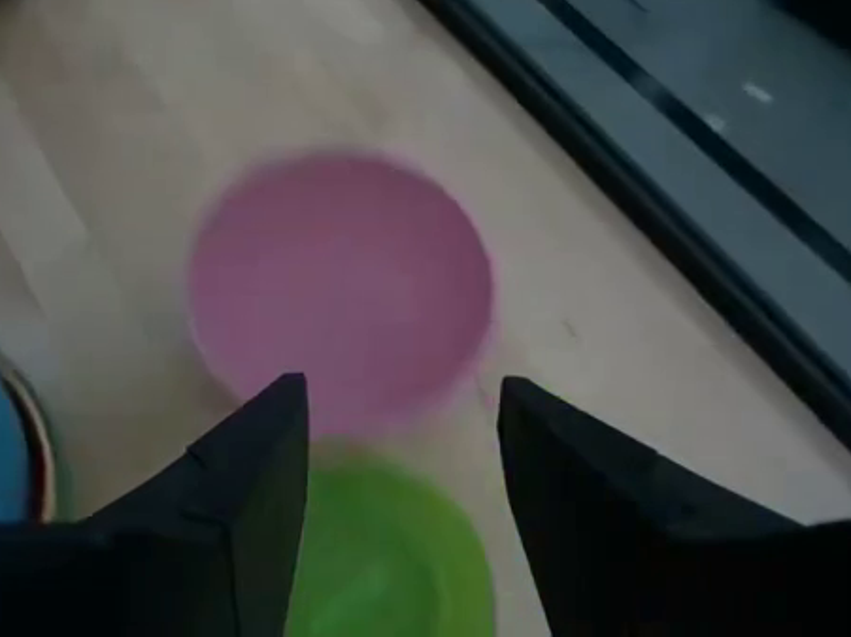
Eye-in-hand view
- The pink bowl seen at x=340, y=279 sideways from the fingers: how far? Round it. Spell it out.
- left: one centimetre
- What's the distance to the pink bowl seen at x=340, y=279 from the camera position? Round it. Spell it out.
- thirty-six centimetres
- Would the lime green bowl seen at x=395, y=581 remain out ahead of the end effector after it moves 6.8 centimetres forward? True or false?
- true
